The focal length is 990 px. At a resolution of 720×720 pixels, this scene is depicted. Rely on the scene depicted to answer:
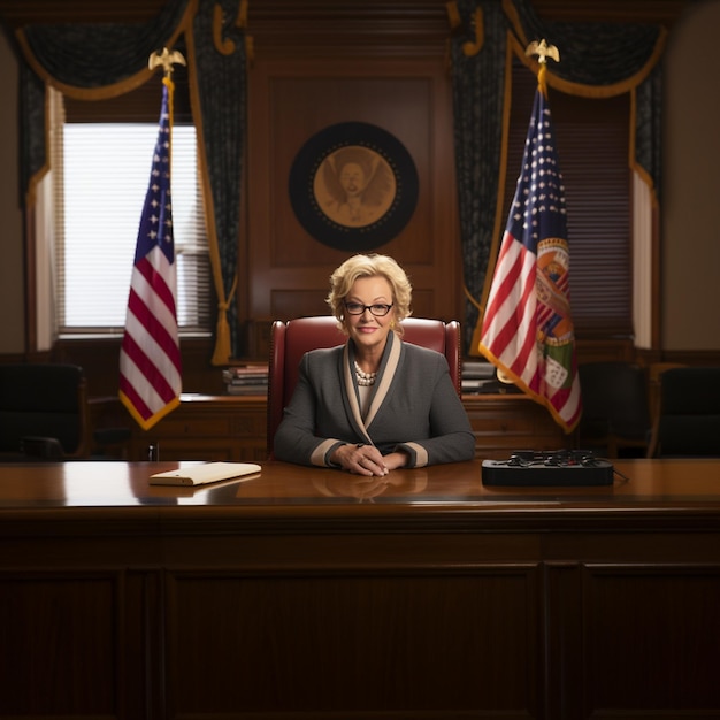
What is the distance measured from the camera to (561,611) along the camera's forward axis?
207cm

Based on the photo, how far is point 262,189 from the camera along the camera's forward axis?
6.89 meters

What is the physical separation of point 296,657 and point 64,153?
5.74 meters

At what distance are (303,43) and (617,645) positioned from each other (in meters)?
5.57

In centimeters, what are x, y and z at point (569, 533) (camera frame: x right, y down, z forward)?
(44, 36, 208)

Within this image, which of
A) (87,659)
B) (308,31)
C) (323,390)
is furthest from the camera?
(308,31)

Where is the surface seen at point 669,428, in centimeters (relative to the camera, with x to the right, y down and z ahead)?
(154, 34, 491)

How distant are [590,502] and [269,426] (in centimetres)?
143

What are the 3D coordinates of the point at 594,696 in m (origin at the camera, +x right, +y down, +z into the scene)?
(0.48, 0.69, 2.05)

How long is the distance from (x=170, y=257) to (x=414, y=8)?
2.56 meters

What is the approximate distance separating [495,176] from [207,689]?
17.3 ft

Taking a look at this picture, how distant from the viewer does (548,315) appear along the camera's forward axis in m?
5.40

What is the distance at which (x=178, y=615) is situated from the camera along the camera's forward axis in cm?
207

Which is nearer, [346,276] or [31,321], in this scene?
[346,276]

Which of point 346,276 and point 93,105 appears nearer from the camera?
point 346,276

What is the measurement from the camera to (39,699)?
2.05 metres

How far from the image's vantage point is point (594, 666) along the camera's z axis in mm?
2049

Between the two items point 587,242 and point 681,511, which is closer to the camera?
point 681,511

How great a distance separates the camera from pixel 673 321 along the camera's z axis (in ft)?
22.6

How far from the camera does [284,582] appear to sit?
2.08m

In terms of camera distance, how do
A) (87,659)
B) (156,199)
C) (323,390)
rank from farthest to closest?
(156,199) → (323,390) → (87,659)

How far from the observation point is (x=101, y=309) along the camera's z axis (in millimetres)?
7125

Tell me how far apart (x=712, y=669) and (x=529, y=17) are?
5419 mm
